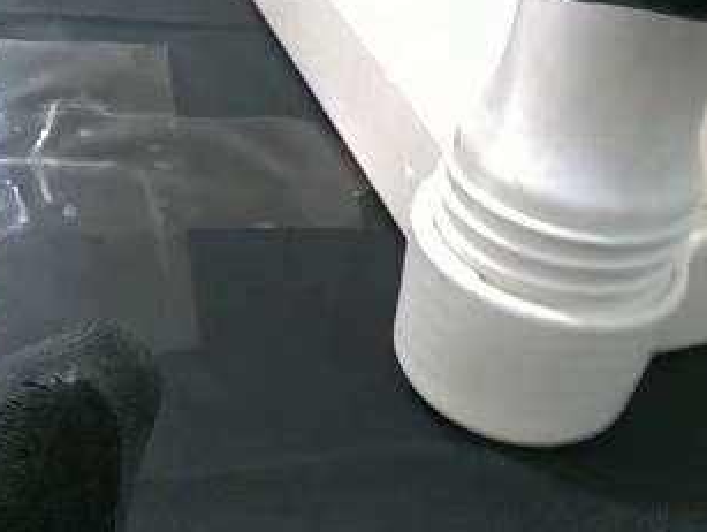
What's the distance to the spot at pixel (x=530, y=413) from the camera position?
The spot at pixel (x=530, y=413) sits about 19.6 cm away.
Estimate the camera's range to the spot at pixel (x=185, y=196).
It's about 26.8 cm away.
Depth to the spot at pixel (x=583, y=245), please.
Roughly 17.0 cm.
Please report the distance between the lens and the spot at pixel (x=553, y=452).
Depth: 20.9 cm.
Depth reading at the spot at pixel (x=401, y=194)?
Close to 24.7 cm.
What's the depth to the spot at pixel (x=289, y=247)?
25.5 cm, roughly.
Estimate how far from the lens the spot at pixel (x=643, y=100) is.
Around 15.3 cm.
